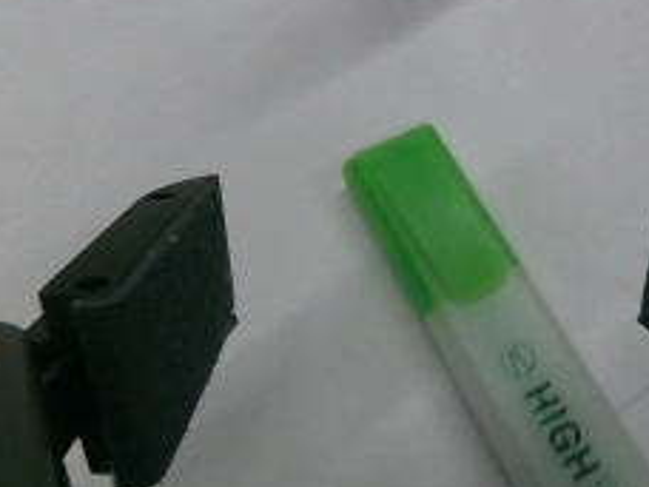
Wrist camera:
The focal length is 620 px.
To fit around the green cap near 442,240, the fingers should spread 2 cm.
